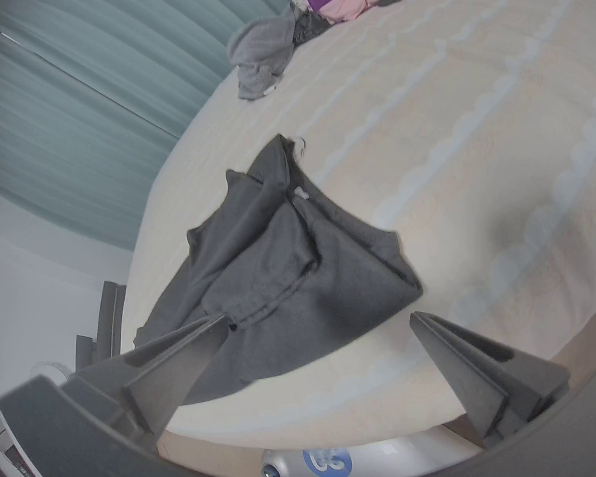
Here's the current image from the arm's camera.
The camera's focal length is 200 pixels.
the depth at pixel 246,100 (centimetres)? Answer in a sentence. The distance between the lens and pixel 246,100 is 41.3 centimetres.
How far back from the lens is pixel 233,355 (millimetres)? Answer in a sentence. Seen from the camera, pixel 233,355 lies at a depth of 166 millimetres.
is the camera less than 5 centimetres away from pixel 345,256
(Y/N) N
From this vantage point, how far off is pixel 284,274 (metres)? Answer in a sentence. From the lens, pixel 284,274 is about 0.155 metres away.
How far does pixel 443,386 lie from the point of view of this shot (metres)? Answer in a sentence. Pixel 443,386 appears at a camera distance of 0.077 metres.
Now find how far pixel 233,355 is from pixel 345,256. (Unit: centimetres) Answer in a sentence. Between pixel 345,256 and pixel 233,355, the distance is 13.5 centimetres.
